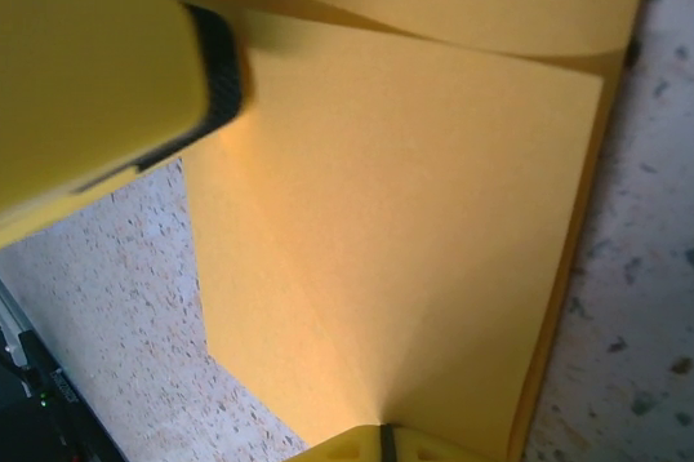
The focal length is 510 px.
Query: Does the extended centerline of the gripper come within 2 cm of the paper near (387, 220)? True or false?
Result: false
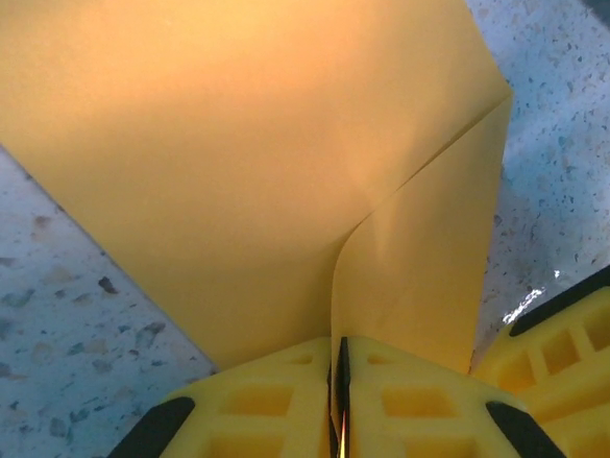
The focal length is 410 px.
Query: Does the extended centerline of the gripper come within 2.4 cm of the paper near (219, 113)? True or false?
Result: false
